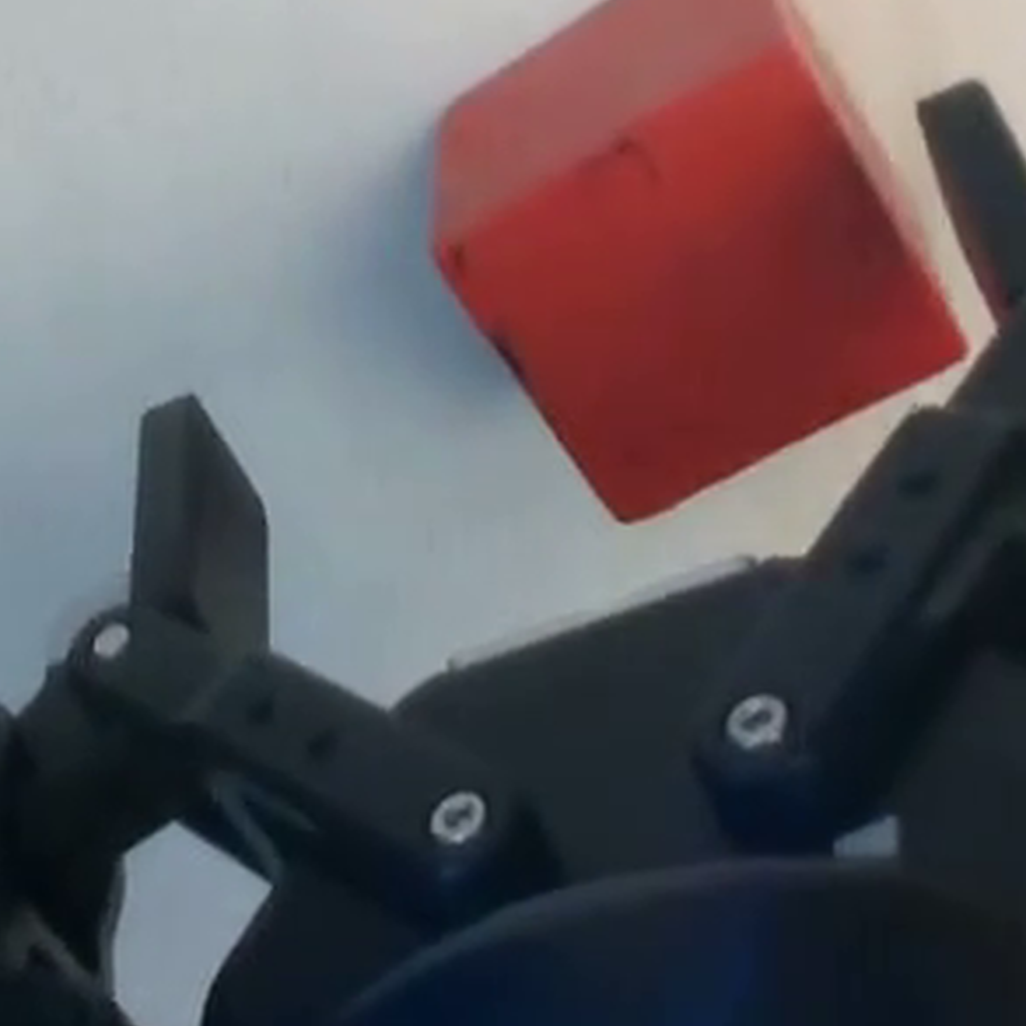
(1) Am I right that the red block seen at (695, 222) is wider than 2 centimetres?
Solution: yes
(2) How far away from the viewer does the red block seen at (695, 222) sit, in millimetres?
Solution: 254
